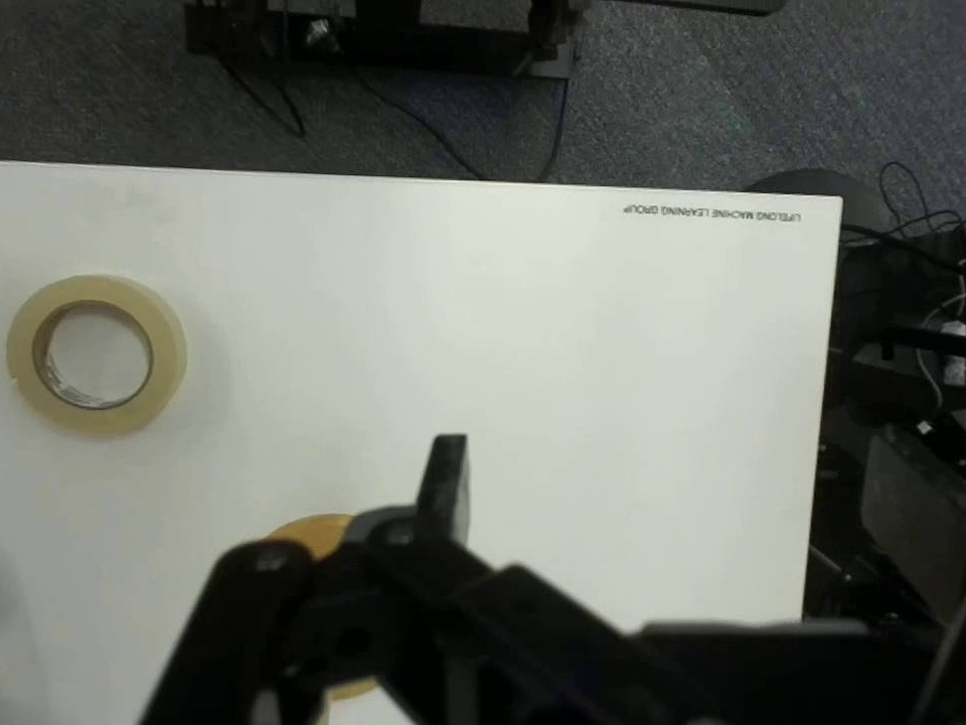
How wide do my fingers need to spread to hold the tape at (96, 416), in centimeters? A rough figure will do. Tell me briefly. Approximately 12 cm.
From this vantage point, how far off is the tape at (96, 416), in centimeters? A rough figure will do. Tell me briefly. Roughly 54 cm from the viewpoint.
